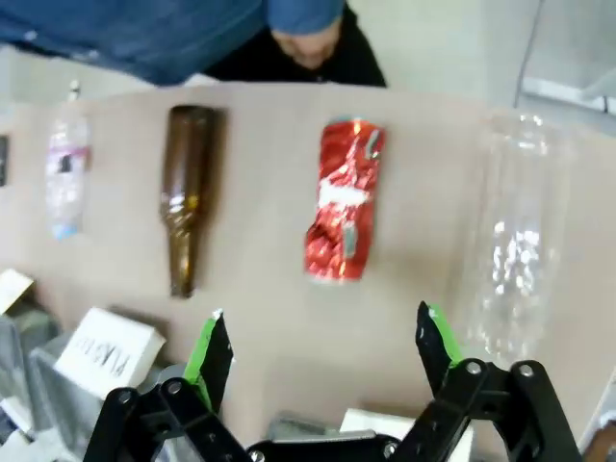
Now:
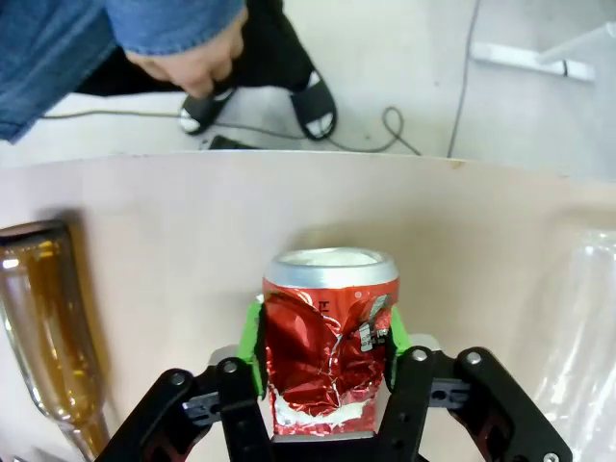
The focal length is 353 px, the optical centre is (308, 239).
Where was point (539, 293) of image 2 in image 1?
[471, 171]
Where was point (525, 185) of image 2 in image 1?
[457, 109]
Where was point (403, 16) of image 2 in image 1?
[464, 50]
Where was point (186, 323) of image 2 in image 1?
[271, 174]
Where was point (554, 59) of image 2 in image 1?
[595, 94]
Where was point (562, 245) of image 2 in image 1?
[484, 144]
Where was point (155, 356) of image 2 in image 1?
[246, 197]
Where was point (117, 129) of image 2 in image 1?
hidden
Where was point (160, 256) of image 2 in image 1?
[265, 136]
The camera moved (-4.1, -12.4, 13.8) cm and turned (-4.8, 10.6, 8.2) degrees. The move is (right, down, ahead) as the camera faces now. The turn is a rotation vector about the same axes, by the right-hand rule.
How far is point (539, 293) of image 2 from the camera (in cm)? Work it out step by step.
Match in image 1: (471, 171)
Lens distortion: too large to triangulate
Estimated depth ≈ 14.9 cm
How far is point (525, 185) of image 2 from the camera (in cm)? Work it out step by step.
Match in image 1: (457, 109)
Lens distortion: too large to triangulate
Estimated depth ≈ 14.0 cm
